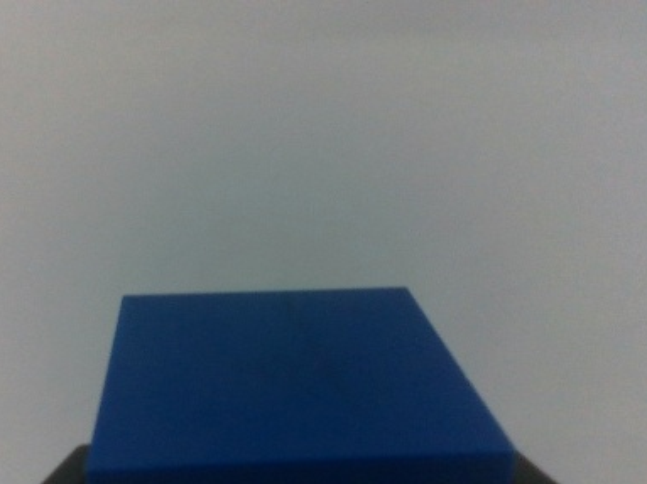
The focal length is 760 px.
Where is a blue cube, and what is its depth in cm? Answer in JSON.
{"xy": [303, 457], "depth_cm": 9.9}
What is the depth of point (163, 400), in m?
0.111
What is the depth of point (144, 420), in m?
0.107
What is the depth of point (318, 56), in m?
0.252
